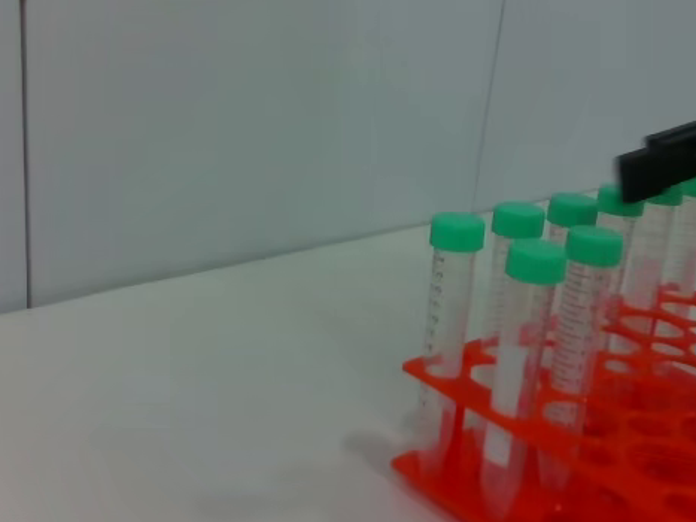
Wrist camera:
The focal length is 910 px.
> I'd like the distance from the camera to the rack at <671, 475>. (Unit: cm)
32.7 cm
> Which one is more distant from the lens: the tube at <593, 246> or the surface at <178, 169>?
the surface at <178, 169>
> Guess how far the surface at <398, 208> is from the lens. (Unit: cm)
70.7 cm
> Find the distance between the surface at <491, 370> and the camera. (Unit: cm)
37.6 cm
> How far does the camera sit from the surface at <488, 249>? (Unit: cm)
69.2 cm
> Check if the surface at <601, 178> is closer to camera than the surface at <227, 410>.
no
> What's the camera depth reading for the surface at <70, 181>? (Unit: cm)
51.1 cm
